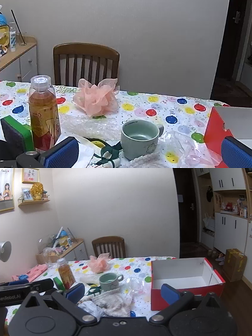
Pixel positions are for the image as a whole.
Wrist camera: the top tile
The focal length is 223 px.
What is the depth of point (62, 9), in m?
1.277
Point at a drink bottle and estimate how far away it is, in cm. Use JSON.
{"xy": [43, 113], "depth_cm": 41.4}
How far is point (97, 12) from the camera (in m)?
1.321
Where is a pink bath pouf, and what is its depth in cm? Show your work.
Location: (96, 100)
Endpoints: (72, 98), (116, 97)
Size in pixels = √((116 - 72)² + (98 - 97)²) = 44 px
Actual size ≈ 13.5 cm
Depth = focal length · actual size / size in pixels = 223 · 13.5 / 44 = 68.4 cm
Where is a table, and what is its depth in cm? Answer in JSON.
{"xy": [161, 104], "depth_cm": 77.8}
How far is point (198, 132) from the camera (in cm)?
64.1
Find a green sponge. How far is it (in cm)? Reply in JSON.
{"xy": [15, 131], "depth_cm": 41.9}
